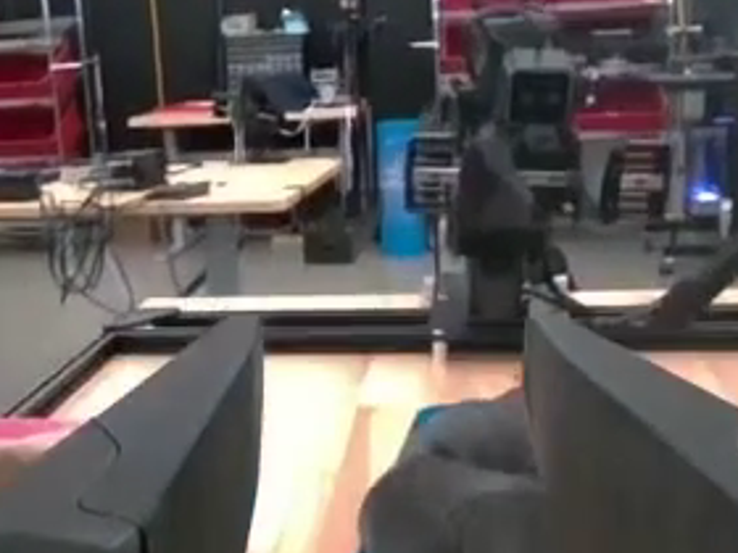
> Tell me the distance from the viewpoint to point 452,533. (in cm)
31.4 cm
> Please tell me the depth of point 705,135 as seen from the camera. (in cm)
376.6 cm
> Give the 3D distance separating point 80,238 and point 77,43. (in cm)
238.7 cm
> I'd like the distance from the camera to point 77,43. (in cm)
429.5 cm
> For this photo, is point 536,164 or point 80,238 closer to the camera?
point 536,164
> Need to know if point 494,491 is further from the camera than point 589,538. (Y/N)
Y
